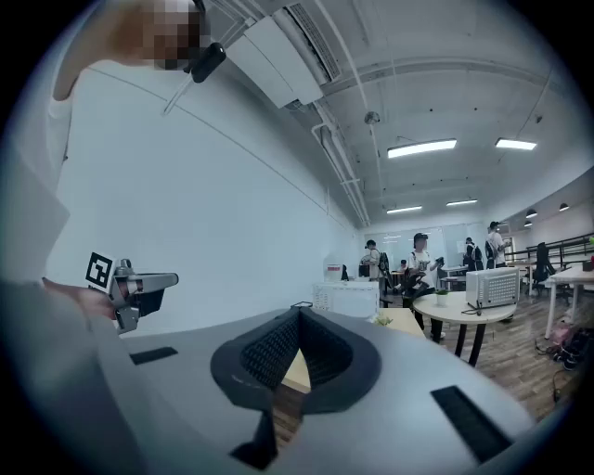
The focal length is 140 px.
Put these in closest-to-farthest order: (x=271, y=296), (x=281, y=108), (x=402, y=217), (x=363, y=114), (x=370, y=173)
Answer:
1. (x=271, y=296)
2. (x=281, y=108)
3. (x=363, y=114)
4. (x=370, y=173)
5. (x=402, y=217)

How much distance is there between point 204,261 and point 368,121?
2.24 m

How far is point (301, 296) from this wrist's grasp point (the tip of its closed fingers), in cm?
166.2

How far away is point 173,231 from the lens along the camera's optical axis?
0.60 meters

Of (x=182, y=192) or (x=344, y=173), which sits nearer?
(x=182, y=192)

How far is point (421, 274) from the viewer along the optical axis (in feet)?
4.02

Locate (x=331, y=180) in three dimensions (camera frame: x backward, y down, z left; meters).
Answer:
(-3.264, -1.411, -0.786)

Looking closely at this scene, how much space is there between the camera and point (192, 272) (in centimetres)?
67.4

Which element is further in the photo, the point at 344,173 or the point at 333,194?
the point at 333,194

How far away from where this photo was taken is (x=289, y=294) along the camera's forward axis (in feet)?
4.71

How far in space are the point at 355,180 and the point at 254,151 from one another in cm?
200.6

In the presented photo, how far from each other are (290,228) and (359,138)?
8.605ft

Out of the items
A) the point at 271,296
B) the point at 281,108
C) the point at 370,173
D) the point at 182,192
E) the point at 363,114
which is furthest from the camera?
the point at 370,173

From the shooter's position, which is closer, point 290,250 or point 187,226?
point 187,226

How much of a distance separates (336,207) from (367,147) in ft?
5.29

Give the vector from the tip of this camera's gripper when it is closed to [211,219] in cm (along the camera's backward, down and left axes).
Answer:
(-70.2, -17.0, 56.2)

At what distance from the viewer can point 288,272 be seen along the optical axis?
57.71 inches

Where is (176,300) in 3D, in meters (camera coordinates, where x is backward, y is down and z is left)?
(-0.570, 0.336, 0.660)

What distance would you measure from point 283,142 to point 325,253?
72.69 inches

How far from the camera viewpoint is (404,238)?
4.65 metres

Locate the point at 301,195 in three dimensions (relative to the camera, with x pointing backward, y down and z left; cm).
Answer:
(-187.1, -58.1, -1.8)

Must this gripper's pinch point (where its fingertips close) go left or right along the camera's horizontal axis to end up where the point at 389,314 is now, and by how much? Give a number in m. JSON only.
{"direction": "right", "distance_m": 0.693}

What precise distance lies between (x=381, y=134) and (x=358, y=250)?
4262mm

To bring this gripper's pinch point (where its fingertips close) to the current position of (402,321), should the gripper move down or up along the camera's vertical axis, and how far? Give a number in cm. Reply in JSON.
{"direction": "down", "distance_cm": 51.6}

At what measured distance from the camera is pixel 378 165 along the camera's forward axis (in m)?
2.36

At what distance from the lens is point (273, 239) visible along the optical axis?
1312mm

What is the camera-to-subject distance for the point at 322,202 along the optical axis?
253.3cm
